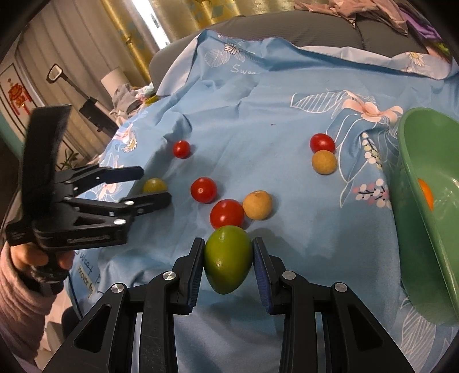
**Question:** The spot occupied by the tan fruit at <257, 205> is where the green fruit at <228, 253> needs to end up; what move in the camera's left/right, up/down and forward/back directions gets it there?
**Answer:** right: 24 millimetres, up: 25 millimetres, forward: 50 millimetres

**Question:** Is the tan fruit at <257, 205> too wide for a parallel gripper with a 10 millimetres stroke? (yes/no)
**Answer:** yes

